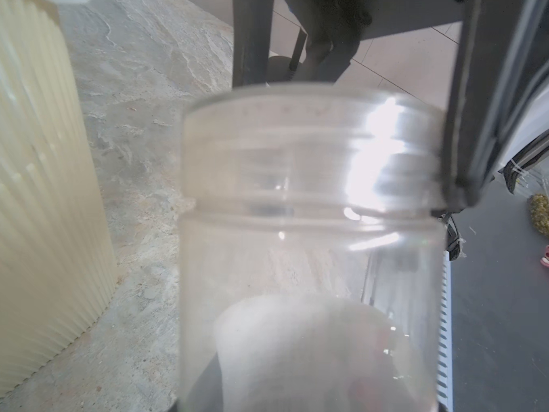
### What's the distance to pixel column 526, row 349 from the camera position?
Roughly 349 mm.

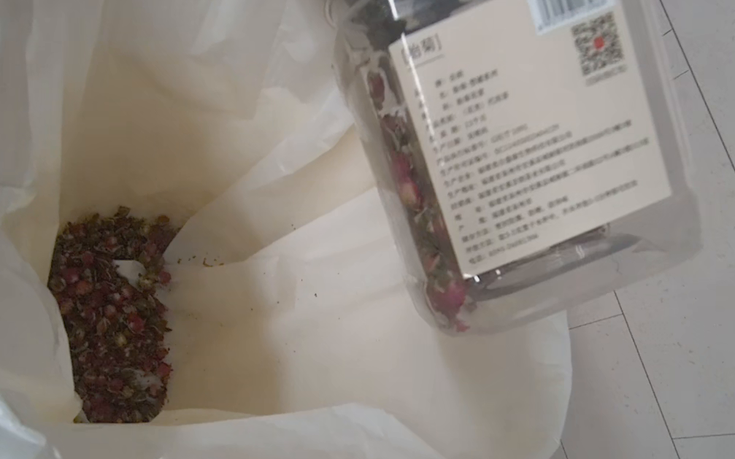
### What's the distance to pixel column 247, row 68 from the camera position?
Roughly 301 mm.

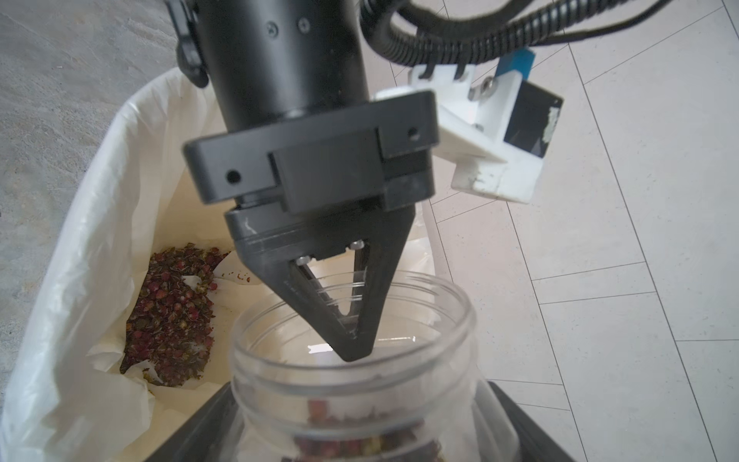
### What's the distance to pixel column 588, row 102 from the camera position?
Roughly 352 mm.

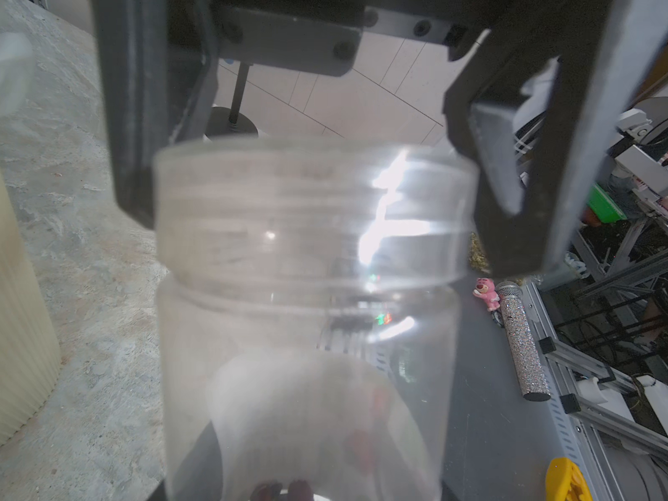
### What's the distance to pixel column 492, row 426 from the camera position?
Roughly 452 mm.

